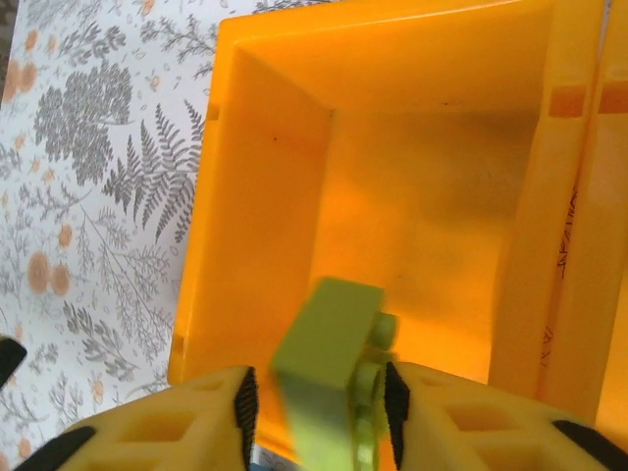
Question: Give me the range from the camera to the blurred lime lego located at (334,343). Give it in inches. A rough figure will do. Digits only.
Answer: 3

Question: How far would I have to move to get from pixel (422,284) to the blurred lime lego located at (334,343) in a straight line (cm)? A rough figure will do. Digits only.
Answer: 10

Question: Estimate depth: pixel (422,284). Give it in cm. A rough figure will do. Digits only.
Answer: 17

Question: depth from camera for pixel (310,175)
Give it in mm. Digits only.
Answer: 190

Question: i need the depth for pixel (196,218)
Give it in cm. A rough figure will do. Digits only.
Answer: 14

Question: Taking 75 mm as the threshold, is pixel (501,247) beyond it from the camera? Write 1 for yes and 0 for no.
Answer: 1

